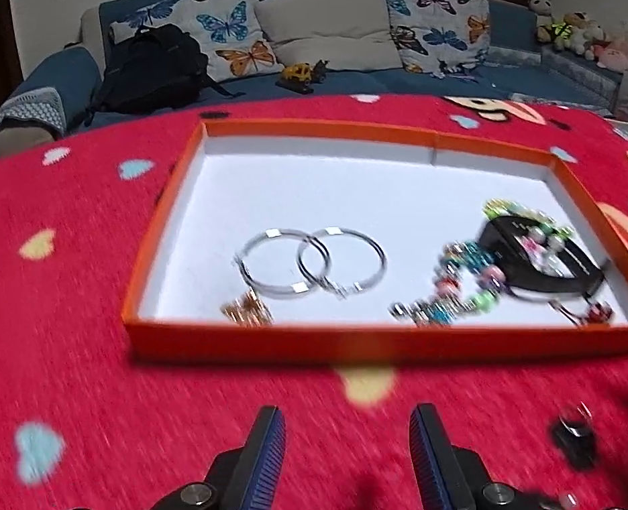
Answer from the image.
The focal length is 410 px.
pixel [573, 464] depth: 14.8 centimeters.
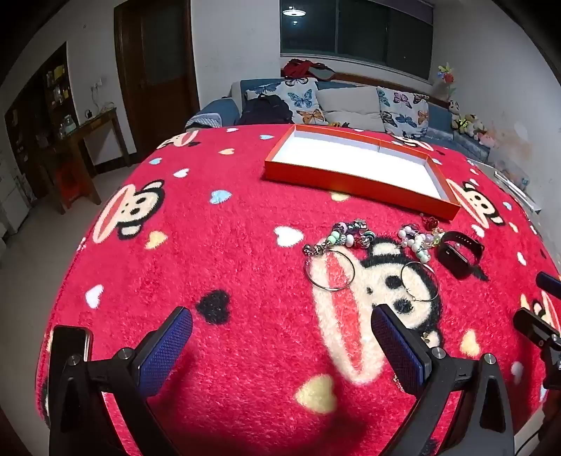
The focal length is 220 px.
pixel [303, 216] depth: 25.4 centimeters.
